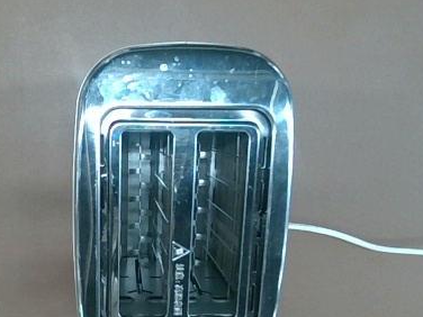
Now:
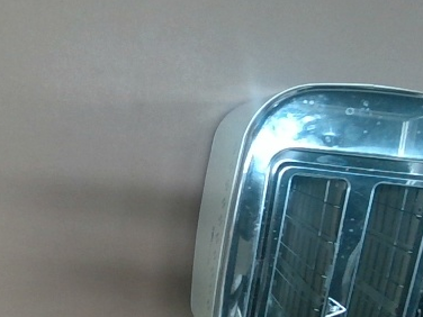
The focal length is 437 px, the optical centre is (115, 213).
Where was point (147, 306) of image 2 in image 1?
[54, 280]
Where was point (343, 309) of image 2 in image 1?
[187, 251]
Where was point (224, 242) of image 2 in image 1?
[73, 201]
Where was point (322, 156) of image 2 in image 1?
[147, 112]
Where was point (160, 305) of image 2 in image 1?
[66, 278]
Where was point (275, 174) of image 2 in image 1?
[107, 133]
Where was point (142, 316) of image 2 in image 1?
[51, 291]
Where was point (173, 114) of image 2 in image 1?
[53, 93]
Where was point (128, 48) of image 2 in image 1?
[2, 34]
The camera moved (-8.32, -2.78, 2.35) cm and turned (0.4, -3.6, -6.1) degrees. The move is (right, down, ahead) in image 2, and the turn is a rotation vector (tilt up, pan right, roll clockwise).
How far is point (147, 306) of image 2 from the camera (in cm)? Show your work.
Same point in image 1: (54, 280)
Lens distortion: small
With the camera's turn undone = (54, 280) rotated by (-0.4, 3.6, 6.1) degrees = (75, 277)
Parallax in x = 75 - 147 = -72 px
Pixels from centre = 75 - 115 = -40 px
Depth = (focal length * move right - pixels from centre * move ahead) / parallax = (437 * (-8.32) - (-40) * 2.35) / (-72) = (-3635.84 - (-94)) / (-72) = -3541.84 / (-72) = 49.2 cm
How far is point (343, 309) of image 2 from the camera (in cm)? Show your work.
Same point in image 1: (187, 251)
Lens distortion: small
With the camera's turn undone = (187, 251) rotated by (-0.4, 3.6, 6.1) degrees = (211, 264)
Parallax in x = 211 - 343 = -132 px
Pixels from centre = 211 - 115 = 96 px
Depth = (focal length * move right - pixels from centre * move ahead) / parallax = (437 * (-8.32) - 96 * 2.35) / (-132) = (-3635.84 - 225.6) / (-132) = -3861.44 / (-132) = 29.3 cm
